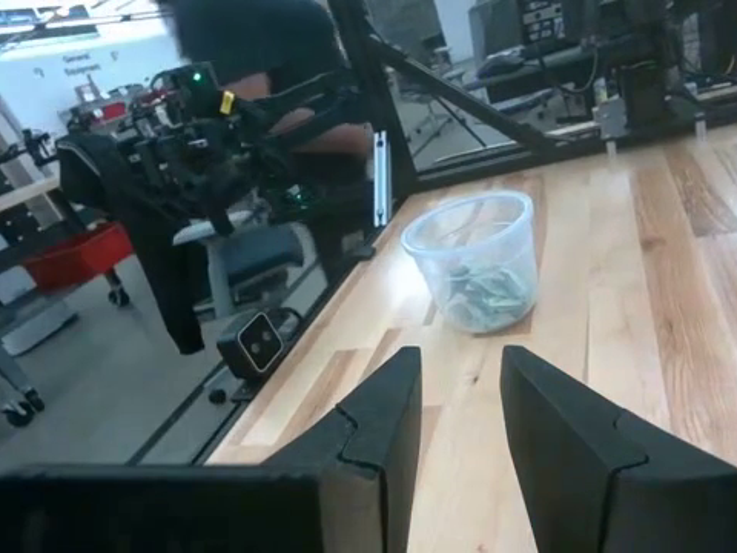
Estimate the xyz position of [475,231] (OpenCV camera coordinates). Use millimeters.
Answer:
(92, -39, 422)

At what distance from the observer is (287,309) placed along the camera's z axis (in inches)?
19.91

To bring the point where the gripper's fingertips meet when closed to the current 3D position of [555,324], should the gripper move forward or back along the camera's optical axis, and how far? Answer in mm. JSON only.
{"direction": "forward", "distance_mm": 259}

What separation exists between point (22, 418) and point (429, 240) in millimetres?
2890

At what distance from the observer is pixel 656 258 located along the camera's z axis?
1.289 ft

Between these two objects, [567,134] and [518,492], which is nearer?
[518,492]

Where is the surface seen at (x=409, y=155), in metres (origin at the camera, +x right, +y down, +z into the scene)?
(0.064, -0.185, 0.769)

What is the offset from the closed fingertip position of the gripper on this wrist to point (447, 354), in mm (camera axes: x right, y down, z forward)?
(42, 42, 279)

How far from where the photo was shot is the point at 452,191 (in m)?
0.76

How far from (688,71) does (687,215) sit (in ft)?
1.00

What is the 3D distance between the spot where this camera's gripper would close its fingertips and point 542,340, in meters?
0.27

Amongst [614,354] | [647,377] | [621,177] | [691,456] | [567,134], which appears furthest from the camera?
[567,134]

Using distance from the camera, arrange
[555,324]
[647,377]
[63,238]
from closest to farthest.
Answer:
[647,377]
[555,324]
[63,238]

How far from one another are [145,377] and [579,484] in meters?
2.75

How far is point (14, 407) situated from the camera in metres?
2.62

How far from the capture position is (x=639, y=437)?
2.49 inches

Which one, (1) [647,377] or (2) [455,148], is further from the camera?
(2) [455,148]

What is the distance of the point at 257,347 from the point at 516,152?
1.659 ft

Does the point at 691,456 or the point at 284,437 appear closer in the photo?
the point at 691,456

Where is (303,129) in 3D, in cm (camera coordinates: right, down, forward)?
(-11.0, -25.3, 87.8)

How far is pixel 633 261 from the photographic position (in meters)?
0.40

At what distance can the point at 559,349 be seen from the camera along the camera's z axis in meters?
0.34

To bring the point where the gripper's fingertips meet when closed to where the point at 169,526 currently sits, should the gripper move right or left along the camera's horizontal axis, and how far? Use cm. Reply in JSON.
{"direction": "left", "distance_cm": 3.5}

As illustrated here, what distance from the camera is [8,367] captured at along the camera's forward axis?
261.9cm

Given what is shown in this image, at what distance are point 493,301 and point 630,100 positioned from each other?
1.416ft

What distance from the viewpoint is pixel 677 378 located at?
27.5cm

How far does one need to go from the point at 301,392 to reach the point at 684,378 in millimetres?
279
